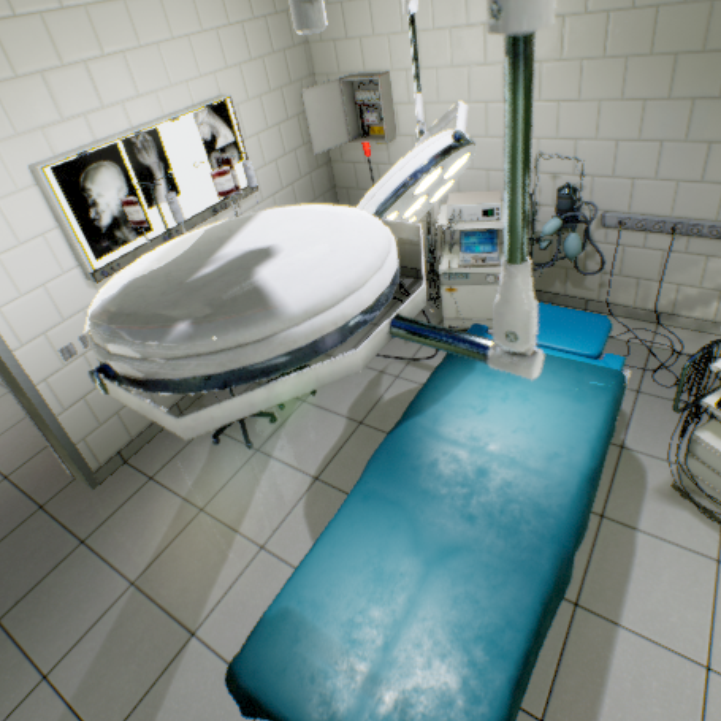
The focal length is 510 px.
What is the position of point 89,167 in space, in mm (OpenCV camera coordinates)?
(-1498, -1076, 2675)

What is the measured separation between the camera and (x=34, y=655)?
2654 mm

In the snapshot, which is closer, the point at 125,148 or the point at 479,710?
the point at 479,710

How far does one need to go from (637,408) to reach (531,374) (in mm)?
2951

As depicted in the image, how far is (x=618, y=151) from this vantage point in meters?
3.20

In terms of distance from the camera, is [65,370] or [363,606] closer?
[363,606]

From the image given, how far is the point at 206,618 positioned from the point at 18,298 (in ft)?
6.33

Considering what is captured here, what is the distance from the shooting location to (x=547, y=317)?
2.63m

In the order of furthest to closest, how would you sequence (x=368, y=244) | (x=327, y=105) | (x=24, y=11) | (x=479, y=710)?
(x=327, y=105) → (x=24, y=11) → (x=479, y=710) → (x=368, y=244)

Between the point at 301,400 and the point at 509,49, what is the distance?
11.1 feet

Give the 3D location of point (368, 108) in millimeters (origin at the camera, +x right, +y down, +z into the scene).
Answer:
(65, -2072, 3940)

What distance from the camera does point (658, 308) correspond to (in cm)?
373

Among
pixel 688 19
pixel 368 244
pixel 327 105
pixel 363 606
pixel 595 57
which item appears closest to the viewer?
pixel 368 244

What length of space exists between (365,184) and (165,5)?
2.10 meters

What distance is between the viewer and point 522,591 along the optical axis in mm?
1635

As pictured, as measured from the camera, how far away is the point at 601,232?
360cm

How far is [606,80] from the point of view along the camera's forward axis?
2.98 m

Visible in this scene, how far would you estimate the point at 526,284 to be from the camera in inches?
24.9

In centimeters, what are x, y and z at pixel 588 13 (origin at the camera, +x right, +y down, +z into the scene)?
(135, -206, 280)

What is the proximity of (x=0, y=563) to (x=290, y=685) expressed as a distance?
247 centimetres

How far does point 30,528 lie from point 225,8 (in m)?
3.59

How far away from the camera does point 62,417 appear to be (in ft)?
10.1
